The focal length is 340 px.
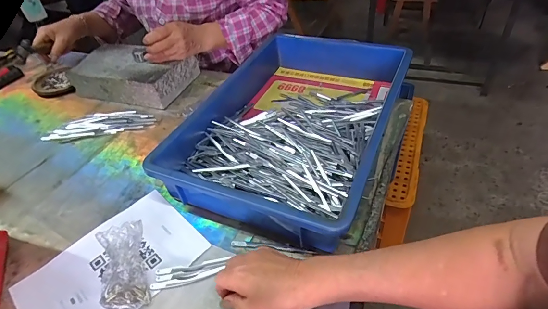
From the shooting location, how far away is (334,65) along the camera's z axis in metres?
0.710

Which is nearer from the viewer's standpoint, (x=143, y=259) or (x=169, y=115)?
(x=143, y=259)

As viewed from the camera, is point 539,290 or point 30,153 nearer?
point 539,290

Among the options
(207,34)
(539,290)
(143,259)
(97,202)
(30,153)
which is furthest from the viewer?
(207,34)

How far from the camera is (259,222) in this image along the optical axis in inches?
17.59

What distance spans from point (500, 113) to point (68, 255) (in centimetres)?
146.1

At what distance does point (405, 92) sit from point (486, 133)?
1.792ft

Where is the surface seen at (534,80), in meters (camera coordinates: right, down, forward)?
(1.068, -0.303, 1.409)

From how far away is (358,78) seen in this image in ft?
2.274

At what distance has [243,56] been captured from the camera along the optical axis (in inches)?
31.30

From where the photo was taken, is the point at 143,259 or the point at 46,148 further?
the point at 46,148

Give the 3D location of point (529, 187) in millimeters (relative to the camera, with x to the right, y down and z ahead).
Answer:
(805, 105, 1081)

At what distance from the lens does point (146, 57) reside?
699 millimetres

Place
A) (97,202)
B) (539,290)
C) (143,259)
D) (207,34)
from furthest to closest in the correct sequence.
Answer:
(207,34)
(97,202)
(143,259)
(539,290)

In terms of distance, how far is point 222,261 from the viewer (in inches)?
16.75

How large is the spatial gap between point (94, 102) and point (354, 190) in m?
0.581

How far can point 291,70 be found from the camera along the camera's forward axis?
2.410 ft

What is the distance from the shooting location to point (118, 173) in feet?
1.831

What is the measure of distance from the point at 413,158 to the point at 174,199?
656mm

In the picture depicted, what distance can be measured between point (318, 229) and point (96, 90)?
1.883 ft

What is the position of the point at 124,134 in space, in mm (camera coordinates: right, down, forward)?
(-272, -37, 626)

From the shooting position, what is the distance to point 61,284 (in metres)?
0.420

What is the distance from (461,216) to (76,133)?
1.058m
